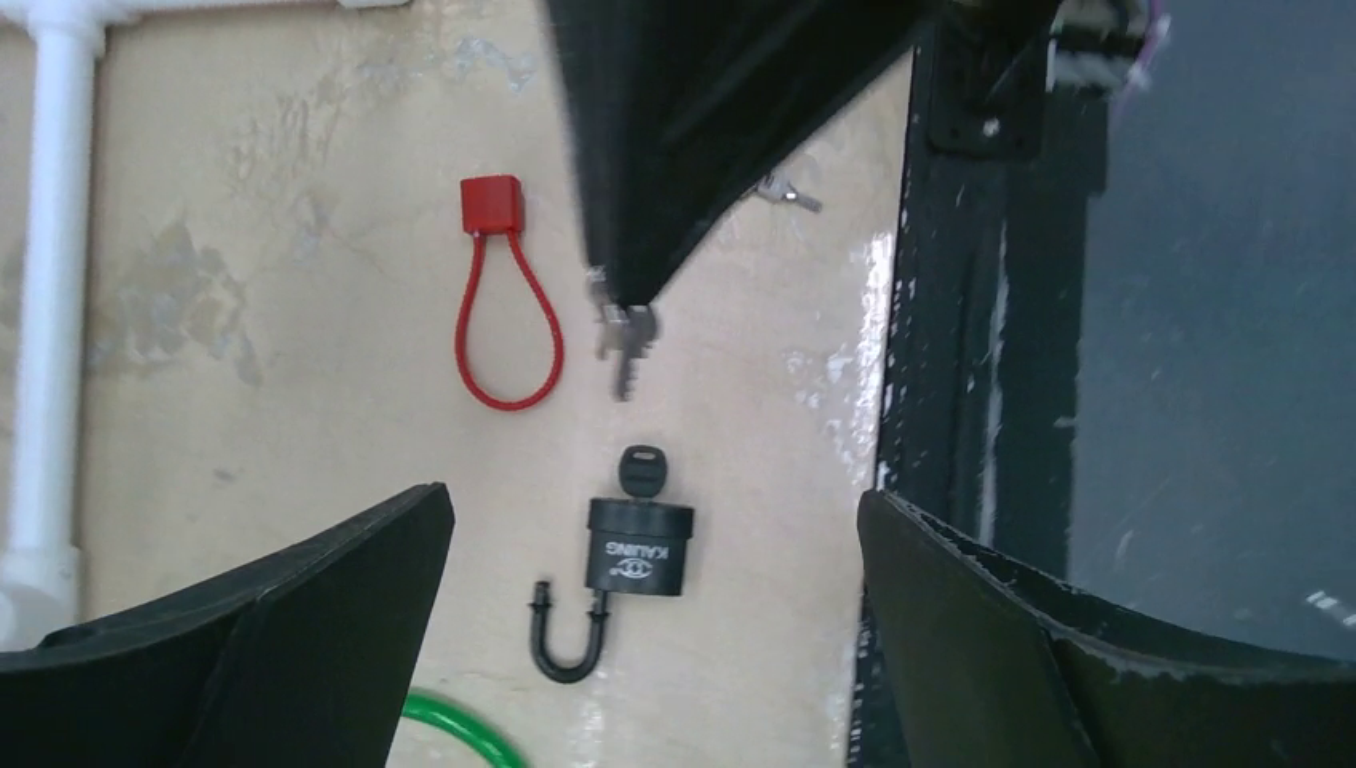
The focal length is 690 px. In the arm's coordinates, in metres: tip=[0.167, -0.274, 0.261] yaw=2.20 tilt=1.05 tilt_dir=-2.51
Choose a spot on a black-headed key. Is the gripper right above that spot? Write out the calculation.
Black-headed key: at (642, 468)
Where the gripper would land: (668, 520)
Gap right in the picture ≈ -0.015 m
Gap up in the picture ≈ 0.028 m
Picture right, in the arm's axes = (cos(yaw), sin(yaw)) = (cos(2.20), sin(2.20)) = (-0.589, 0.808)
Picture up, in the arm's axes = (-sin(yaw), cos(yaw)) = (-0.808, -0.589)
Move = gap right × picture right + gap up × picture up = -0.015 × (-0.589, 0.808) + 0.028 × (-0.808, -0.589) = (-0.014, -0.029) m
Goal = tip + move = (0.167, -0.274) + (-0.014, -0.029) = (0.153, -0.303) m
Distance to move = √((-0.014)² + (-0.029)²) = 0.032 m
Lined up (within 0.02 m)? 0.032 ≥ 0.02, so no
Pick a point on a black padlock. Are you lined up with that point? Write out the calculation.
Black padlock: at (642, 546)
Where the gripper would land: (668, 520)
Gap right in the picture ≈ -0.014 m
Gap up in the picture ≈ -0.013 m
Picture right, in the arm's axes = (cos(yaw), sin(yaw)) = (cos(2.20), sin(2.20)) = (-0.589, 0.808)
Picture up, in the arm's axes = (-sin(yaw), cos(yaw)) = (-0.808, -0.589)
Move = gap right × picture right + gap up × picture up = -0.014 × (-0.589, 0.808) + (-0.013) × (-0.808, -0.589) = (0.019, -0.004) m
Goal = tip + move = (0.167, -0.274) + (0.019, -0.004) = (0.186, -0.278) m
Distance to move = √(0.019² + (-0.004)²) = 0.019 m
Lined up (within 0.02 m)? 0.019 < 0.02, so yes
